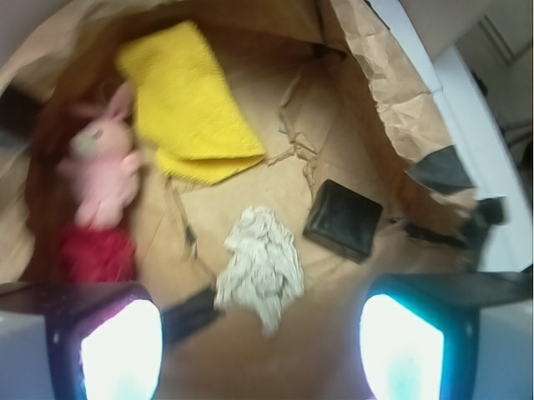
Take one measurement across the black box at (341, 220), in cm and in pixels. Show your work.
Real size ≈ 4.8 cm
Edges: (312, 206), (373, 236)
Apparent size = √((373 − 312)² + (236 − 206)²) = 68 px
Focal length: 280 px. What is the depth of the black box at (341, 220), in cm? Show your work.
Distance from the camera = focal length × real size ÷ apparent size = 280 × 4.8 ÷ 68 = 19.8 cm
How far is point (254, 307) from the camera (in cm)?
20.1
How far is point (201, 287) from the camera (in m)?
0.214
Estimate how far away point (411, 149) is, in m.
0.119
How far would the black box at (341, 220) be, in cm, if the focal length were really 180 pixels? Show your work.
Distance from the camera = focal length × real size ÷ apparent size = 180 × 4.8 ÷ 68 = 12.7 cm
